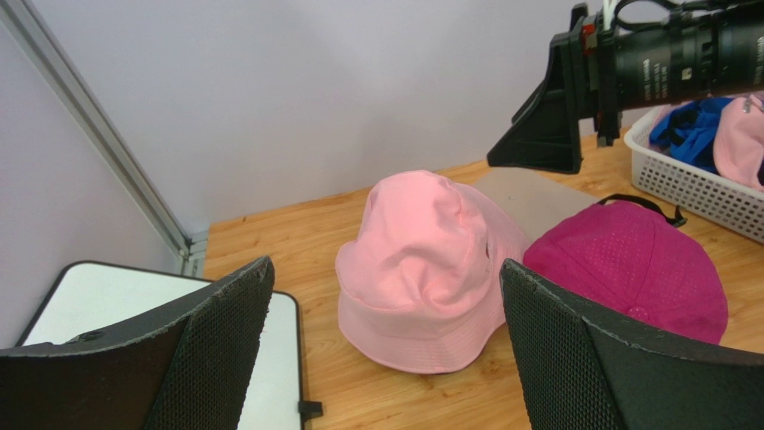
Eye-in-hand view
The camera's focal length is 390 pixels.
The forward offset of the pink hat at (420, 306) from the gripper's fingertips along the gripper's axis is 9.5 cm.
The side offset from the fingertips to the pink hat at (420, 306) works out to 3.2 cm right.
